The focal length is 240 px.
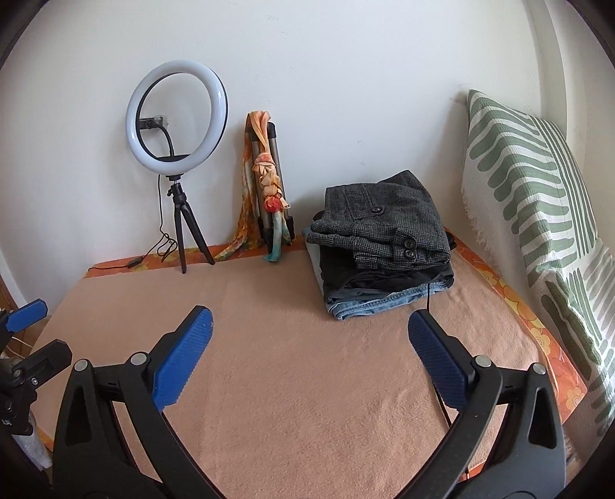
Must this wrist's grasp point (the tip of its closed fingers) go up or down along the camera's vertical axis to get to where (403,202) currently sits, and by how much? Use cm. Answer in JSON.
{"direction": "up", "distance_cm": 11.8}

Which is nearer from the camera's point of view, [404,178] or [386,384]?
[386,384]

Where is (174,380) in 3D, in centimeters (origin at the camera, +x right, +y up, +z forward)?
(-5.0, -5.1, 6.7)

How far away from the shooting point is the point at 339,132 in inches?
20.45

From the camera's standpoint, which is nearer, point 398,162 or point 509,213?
point 509,213

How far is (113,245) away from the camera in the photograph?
551 mm

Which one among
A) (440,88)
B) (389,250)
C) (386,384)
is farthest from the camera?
(440,88)

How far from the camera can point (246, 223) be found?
56.4 centimetres

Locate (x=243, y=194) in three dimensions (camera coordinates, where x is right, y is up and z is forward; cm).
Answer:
(-15.0, 11.7, 52.5)

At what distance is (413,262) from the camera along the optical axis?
12.95 inches

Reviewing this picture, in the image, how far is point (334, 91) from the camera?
470 mm

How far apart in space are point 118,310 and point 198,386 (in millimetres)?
314

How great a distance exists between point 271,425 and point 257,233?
0.447 meters

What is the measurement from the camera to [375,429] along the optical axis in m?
0.207

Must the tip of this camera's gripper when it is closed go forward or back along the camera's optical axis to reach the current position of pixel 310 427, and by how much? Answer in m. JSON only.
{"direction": "forward", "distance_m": 0.091}

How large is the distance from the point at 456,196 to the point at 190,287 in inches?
31.14

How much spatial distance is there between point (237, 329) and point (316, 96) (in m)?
0.521

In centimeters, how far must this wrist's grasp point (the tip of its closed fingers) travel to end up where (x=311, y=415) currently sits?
20.2

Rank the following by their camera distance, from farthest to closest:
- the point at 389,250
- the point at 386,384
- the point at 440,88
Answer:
the point at 440,88, the point at 389,250, the point at 386,384

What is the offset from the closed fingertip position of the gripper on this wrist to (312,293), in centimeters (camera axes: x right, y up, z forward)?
(0.8, -5.6, 31.2)

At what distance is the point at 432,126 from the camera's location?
0.525 meters

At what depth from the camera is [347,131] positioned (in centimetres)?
52.0

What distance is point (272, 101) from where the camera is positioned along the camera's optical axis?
0.466 metres

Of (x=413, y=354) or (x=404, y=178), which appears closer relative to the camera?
(x=413, y=354)

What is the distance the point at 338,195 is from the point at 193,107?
40.3 centimetres

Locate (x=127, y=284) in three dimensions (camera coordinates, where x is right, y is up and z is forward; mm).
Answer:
(-477, -105, 486)

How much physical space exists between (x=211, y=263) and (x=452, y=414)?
0.569 metres
